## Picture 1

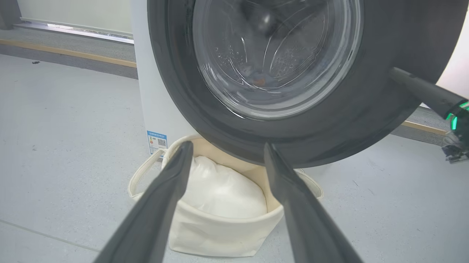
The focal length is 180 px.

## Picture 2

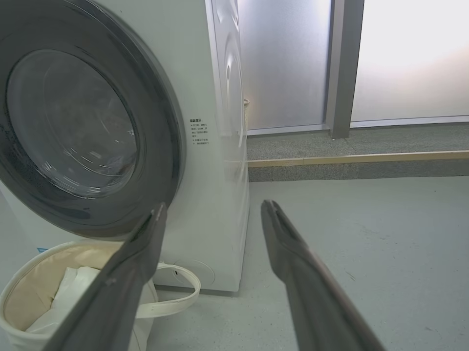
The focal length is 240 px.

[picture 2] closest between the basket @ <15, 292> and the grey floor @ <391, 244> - The basket
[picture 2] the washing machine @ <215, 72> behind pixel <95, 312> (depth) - 34 cm
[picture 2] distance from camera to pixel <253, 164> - 120 cm
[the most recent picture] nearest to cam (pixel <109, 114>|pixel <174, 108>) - Pixel <174, 108>
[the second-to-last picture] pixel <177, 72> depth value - 42 cm
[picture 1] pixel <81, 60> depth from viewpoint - 125 cm
